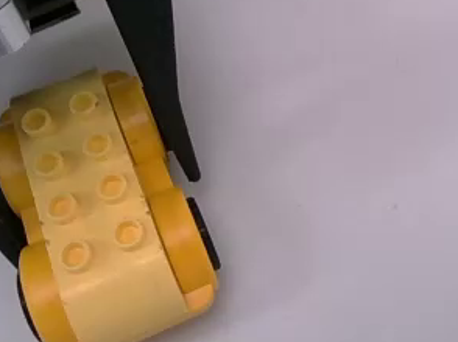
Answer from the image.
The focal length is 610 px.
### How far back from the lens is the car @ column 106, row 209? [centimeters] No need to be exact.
19

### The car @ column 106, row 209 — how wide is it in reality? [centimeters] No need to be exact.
5

